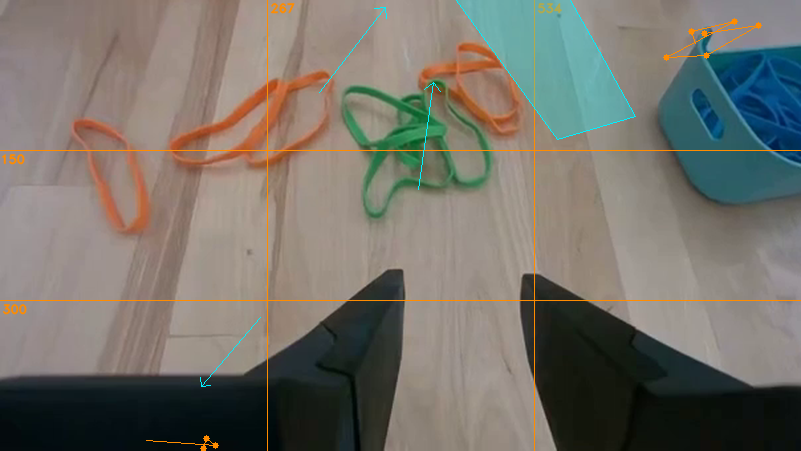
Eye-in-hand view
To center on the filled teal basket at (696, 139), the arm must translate right.
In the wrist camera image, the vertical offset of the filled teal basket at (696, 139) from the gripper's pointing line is 0.8 cm up.
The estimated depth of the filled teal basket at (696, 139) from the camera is 25.5 cm.
